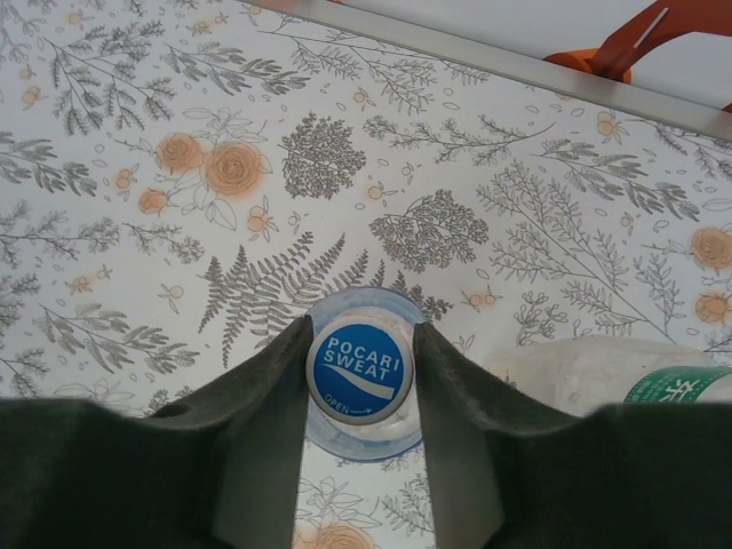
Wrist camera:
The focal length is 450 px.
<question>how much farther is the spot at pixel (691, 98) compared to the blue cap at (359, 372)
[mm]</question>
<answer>Around 207 mm, I think.</answer>
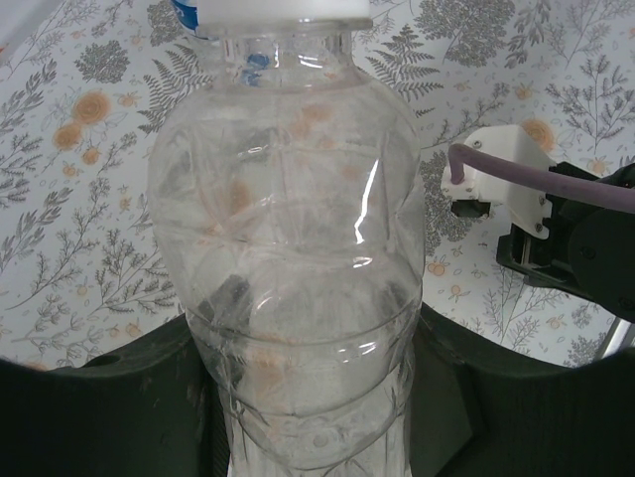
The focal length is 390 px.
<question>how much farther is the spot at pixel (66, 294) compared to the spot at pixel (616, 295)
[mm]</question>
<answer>Around 203 mm, I think.</answer>
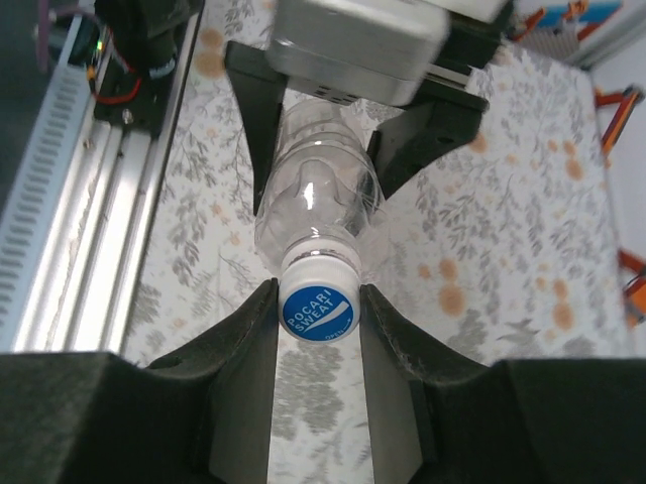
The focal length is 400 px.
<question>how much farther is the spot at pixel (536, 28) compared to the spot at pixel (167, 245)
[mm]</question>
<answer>Around 338 mm, I think.</answer>
